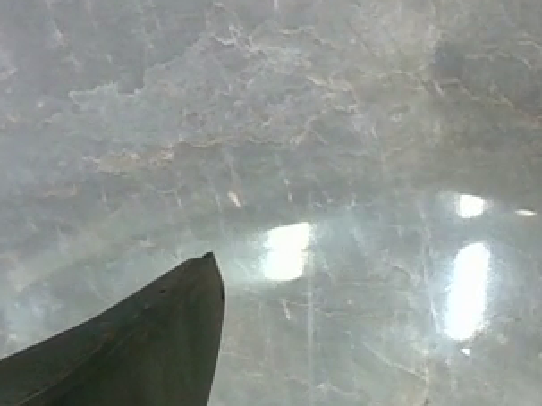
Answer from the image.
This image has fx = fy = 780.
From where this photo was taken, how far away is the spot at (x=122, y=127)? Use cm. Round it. 24 centimetres.
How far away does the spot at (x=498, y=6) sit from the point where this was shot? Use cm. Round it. 16 centimetres.
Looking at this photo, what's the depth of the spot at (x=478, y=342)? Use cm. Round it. 21 centimetres.
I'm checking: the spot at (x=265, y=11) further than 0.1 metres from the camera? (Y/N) Y.
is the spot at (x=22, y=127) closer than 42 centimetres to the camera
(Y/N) Y.
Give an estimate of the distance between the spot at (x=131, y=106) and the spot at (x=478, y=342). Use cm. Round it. 12 centimetres.
